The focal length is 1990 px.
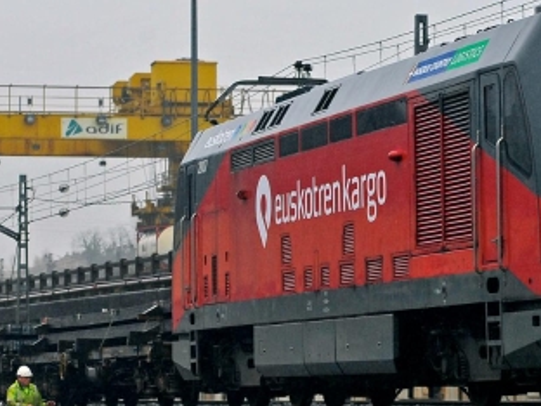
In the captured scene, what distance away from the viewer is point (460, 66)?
62.4ft

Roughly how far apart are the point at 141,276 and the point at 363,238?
832 inches

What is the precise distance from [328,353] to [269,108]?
4333 mm

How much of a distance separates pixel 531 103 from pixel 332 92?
5.24m

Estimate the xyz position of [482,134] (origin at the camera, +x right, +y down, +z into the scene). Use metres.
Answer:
(1.94, -0.63, 18.34)

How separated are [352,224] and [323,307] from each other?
1.18 meters

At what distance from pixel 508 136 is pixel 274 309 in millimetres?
6356

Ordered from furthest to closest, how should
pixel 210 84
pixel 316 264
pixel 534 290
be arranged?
pixel 210 84
pixel 316 264
pixel 534 290

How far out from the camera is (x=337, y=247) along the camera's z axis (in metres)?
21.8

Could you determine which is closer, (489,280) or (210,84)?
(489,280)

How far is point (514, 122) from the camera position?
58.4 feet

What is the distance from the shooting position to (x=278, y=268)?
23594 mm

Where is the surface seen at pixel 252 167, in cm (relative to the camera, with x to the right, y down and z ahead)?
(-23, -44, 2489)

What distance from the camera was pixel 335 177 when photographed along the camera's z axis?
72.3ft

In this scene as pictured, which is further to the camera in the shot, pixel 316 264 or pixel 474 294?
pixel 316 264

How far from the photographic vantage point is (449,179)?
1919 centimetres

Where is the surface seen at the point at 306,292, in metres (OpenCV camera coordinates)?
(0.40, 1.01, 22.65)

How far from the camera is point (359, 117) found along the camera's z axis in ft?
70.0

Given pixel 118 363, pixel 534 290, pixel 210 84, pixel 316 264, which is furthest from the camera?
pixel 210 84

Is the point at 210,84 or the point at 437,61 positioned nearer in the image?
the point at 437,61

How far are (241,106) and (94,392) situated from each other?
18.8 metres

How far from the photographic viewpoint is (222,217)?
1023 inches

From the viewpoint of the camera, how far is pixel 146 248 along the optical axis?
68.9m
